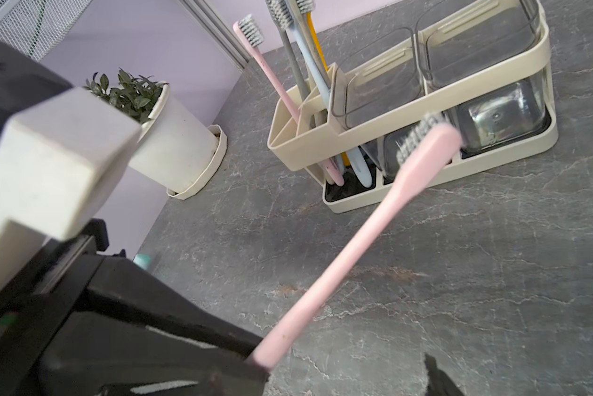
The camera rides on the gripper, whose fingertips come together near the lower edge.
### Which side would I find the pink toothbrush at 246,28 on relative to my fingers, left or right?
Left.

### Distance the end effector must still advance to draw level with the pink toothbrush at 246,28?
Roughly 0.206 m.

